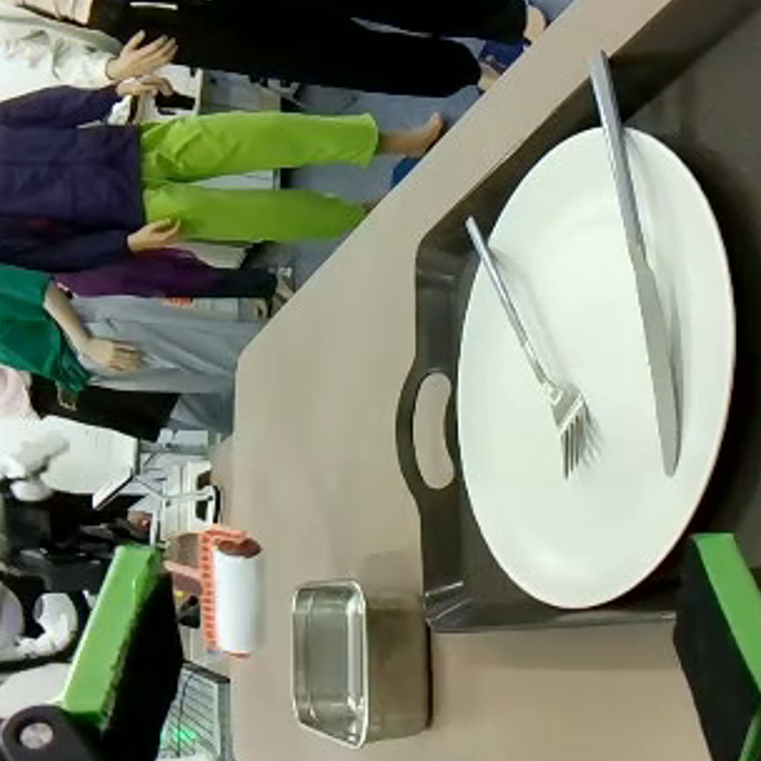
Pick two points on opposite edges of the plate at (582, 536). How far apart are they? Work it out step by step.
Physical size ~ 25.1 cm
Opposite edges: (597, 131), (597, 604)
Apparent size = 604 - 131 = 473 px
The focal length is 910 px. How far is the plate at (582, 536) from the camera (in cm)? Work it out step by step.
Depth = focal length * physical size / apparent size = 910 * 25.1 / 473 = 48.3 cm
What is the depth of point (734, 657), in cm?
11.2
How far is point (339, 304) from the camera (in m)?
0.93
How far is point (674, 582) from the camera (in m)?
0.42
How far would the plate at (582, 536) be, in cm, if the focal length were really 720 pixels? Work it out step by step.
Depth = focal length * physical size / apparent size = 720 * 25.1 / 473 = 38.2 cm
